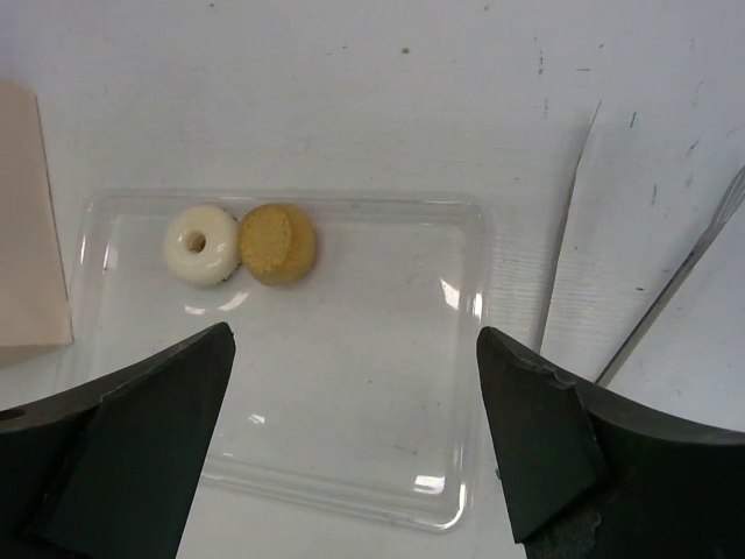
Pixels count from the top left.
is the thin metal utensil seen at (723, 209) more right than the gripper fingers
yes
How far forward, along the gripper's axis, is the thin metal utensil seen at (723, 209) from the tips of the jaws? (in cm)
16.0 centimetres forward.
